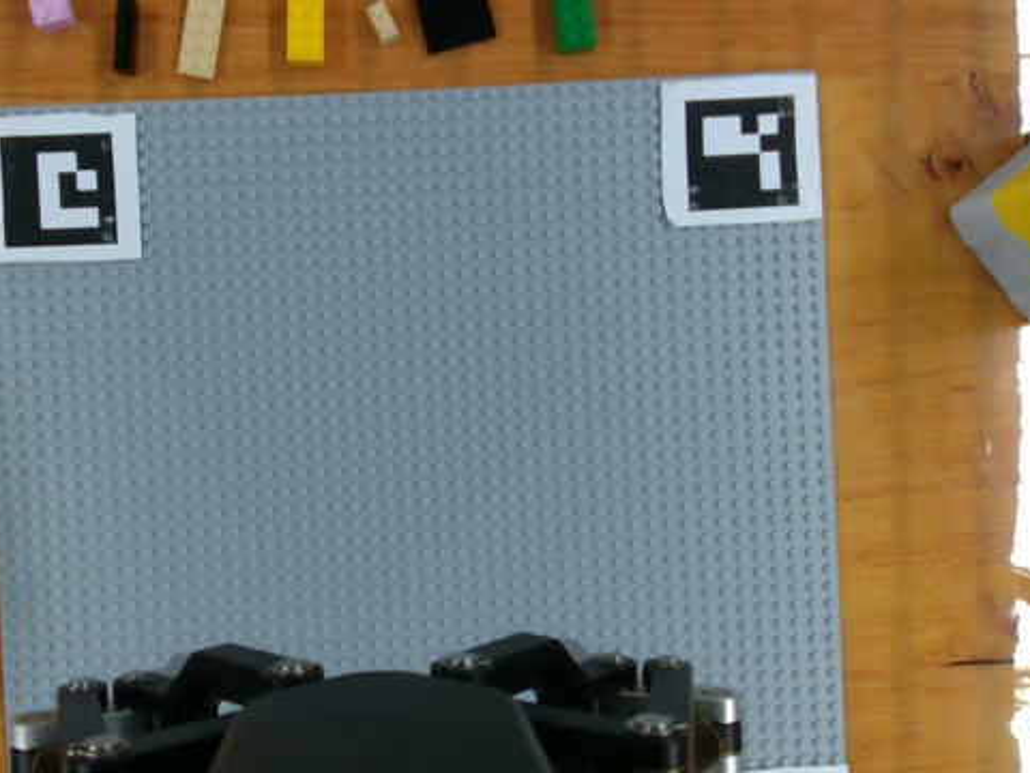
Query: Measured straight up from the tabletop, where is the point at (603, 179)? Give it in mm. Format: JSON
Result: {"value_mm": 0}
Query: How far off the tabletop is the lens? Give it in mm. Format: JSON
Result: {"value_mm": 444}
